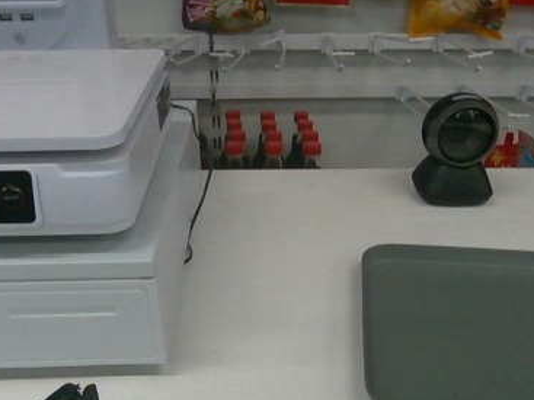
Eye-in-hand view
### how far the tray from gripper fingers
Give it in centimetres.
About 44.3 cm from the tray.

